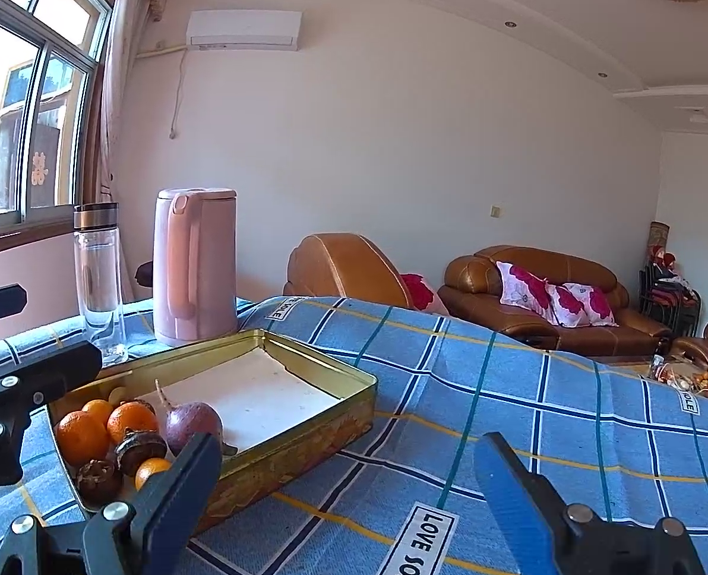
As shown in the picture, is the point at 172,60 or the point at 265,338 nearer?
the point at 265,338

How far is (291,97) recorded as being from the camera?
2.33 m

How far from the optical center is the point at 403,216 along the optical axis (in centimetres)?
270.9

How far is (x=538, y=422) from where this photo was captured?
1.142 feet

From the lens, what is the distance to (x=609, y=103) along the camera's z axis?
2865mm

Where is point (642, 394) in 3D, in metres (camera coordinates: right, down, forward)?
(0.372, 0.120, 0.342)

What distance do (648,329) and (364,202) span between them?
2726 mm

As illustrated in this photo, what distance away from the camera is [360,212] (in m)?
2.63

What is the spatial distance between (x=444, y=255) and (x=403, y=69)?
1520mm

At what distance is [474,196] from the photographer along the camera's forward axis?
278.7cm

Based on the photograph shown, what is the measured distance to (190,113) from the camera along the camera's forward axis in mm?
2197

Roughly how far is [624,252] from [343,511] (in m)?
4.32

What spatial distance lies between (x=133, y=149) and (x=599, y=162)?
13.603 feet

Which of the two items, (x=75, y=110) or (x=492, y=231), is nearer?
(x=75, y=110)

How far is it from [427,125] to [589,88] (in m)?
2.06

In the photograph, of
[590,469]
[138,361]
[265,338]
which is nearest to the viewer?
[590,469]

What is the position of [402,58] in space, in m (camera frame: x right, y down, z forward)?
(0.376, -1.792, 2.412)

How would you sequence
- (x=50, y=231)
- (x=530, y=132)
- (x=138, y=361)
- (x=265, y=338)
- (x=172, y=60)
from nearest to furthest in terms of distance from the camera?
(x=138, y=361) < (x=265, y=338) < (x=50, y=231) < (x=172, y=60) < (x=530, y=132)

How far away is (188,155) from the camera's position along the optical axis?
2270mm

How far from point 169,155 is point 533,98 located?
3020 millimetres

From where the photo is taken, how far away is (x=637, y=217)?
3217 millimetres

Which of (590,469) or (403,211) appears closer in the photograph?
(590,469)

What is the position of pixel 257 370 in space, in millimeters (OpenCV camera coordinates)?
(-117, 99, 424)
